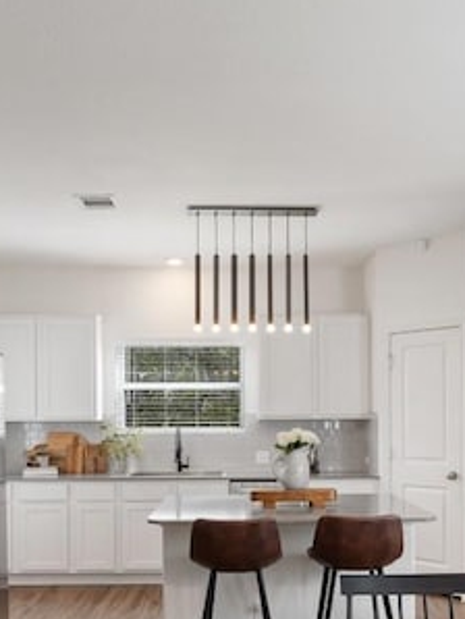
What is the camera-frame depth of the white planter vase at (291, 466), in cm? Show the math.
Edge pixels: (298, 447), (298, 489)
True size across the view: about 23.5 cm
Apparent size = 489 - 447 = 42 px
Focal length: about 760 px
Distance from the camera = focal length * true size / apparent size = 760 * 23.5 / 42 = 425.2 cm
